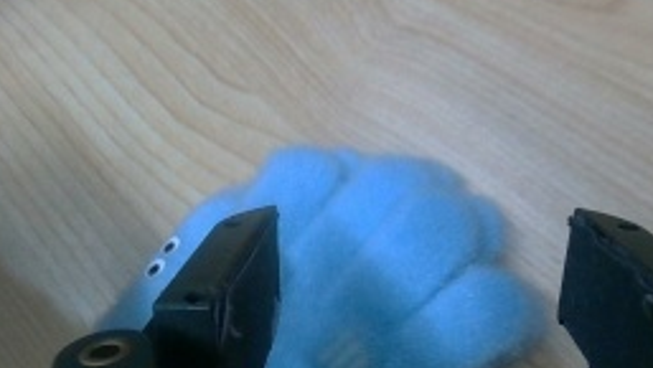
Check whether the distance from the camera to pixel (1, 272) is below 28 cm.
Yep.

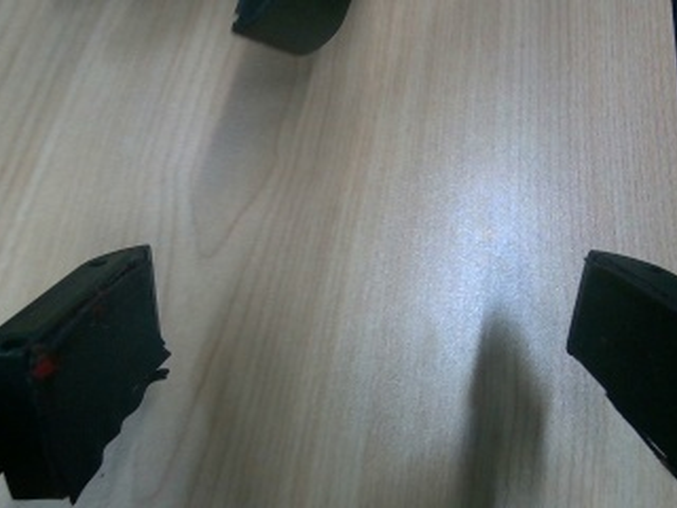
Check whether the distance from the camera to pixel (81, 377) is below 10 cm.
Yep.

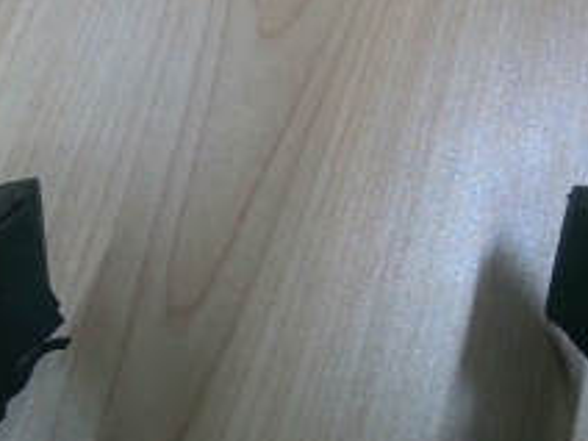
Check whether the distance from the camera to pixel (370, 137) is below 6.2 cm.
Nope.

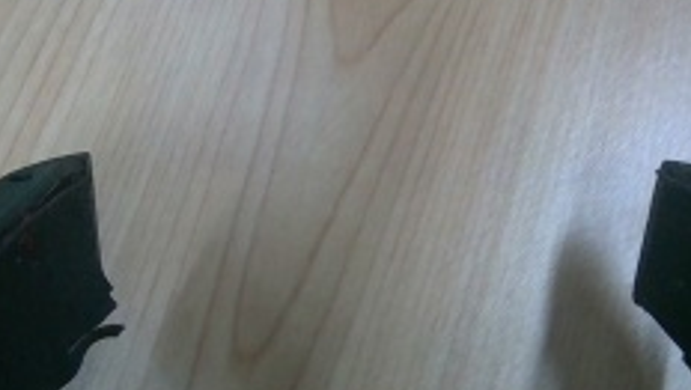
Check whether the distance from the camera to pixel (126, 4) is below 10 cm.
Nope.

